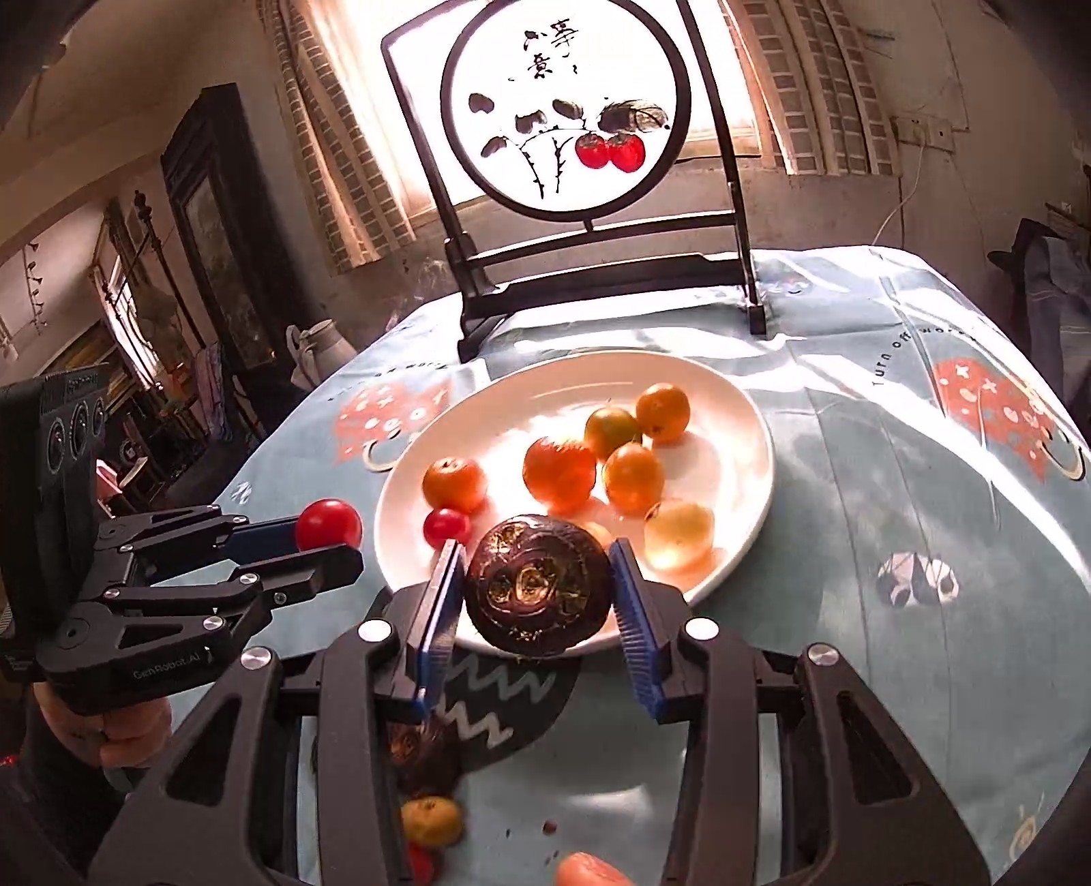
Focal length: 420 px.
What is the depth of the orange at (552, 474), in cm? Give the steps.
True size ≈ 4.3 cm
Edge pixels: (522, 471), (595, 479)
Apparent size = √((595 − 522)² + (479 − 471)²) = 73 px
Distance = focal length × true size / apparent size = 420 × 4.3 / 73 = 24.7 cm
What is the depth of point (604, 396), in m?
0.335
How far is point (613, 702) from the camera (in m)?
0.162
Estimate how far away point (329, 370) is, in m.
1.006
